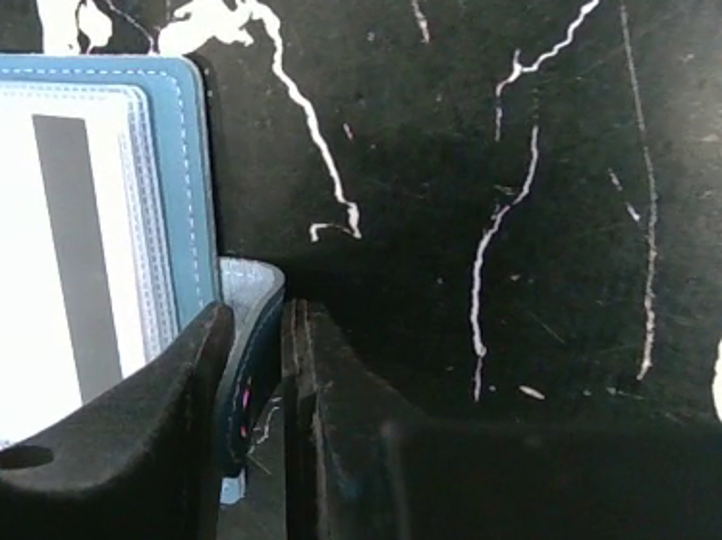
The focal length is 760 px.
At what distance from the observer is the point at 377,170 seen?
13.4 cm

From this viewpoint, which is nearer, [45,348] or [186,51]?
[186,51]

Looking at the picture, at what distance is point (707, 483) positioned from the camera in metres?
0.035

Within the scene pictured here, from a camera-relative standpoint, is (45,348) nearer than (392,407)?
No

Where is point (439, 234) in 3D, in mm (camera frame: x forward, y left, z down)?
(136, -14, -6)

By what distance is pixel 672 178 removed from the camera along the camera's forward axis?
12.0 cm

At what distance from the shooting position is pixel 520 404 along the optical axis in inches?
5.74

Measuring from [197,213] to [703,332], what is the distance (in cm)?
9.1

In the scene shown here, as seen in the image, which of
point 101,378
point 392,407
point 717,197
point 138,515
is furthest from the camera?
point 101,378

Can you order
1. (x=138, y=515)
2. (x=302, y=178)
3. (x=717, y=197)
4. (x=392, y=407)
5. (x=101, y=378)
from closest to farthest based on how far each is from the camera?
1. (x=138, y=515)
2. (x=392, y=407)
3. (x=717, y=197)
4. (x=302, y=178)
5. (x=101, y=378)

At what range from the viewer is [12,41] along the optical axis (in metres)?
0.146

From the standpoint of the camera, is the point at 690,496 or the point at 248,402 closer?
the point at 690,496

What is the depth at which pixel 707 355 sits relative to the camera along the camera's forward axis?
130 mm

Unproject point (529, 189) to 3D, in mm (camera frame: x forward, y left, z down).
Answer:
(127, -28, -13)

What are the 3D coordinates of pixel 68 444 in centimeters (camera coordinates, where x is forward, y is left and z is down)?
(7.8, 3.1, 1.8)

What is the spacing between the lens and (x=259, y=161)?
0.460 feet

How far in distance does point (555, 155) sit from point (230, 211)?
0.061 meters

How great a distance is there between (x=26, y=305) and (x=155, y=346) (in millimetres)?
33

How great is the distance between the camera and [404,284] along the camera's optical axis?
0.142 meters

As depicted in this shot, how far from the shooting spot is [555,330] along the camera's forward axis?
137 mm

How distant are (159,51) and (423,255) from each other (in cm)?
6.2
